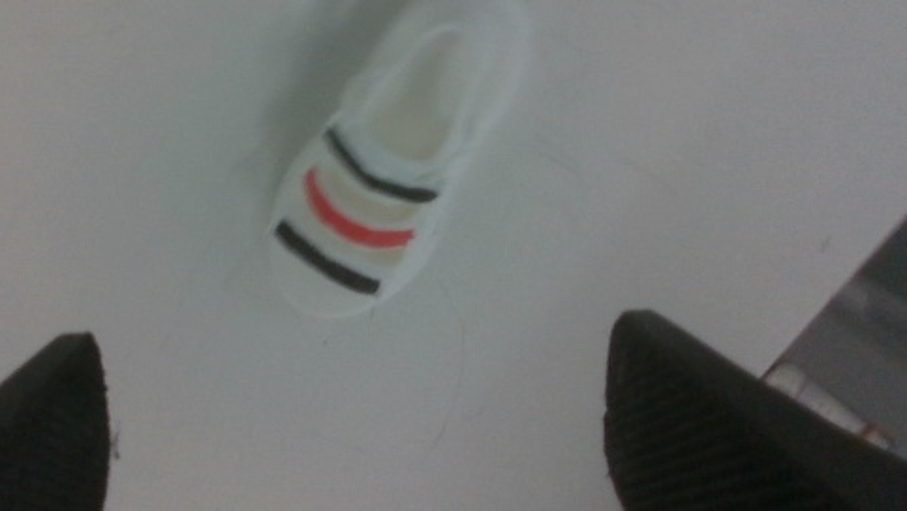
> Please report the left/right offset of the white shoe from the gripper.
0.013 metres to the right
> Advance the TCP 0.07 metres along its approach direction: would it remain short of the white shoe?
1: No 2: Yes
2
